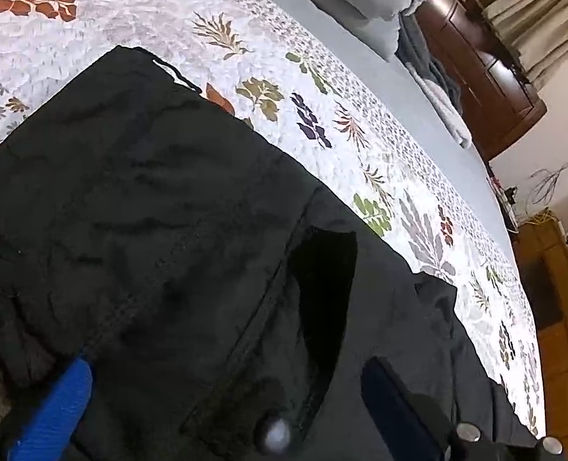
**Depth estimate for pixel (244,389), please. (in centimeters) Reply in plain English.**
The camera sees pixel (244,389) at a depth of 11.9 cm.

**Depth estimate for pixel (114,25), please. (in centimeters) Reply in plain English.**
The camera sees pixel (114,25) at a depth of 22.8 cm.

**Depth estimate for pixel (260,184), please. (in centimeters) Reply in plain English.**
The camera sees pixel (260,184) at a depth of 16.4 cm.

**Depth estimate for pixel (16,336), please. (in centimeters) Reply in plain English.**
The camera sees pixel (16,336) at a depth of 7.7 cm.

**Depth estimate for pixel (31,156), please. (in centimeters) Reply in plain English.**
The camera sees pixel (31,156) at a depth of 9.5 cm.

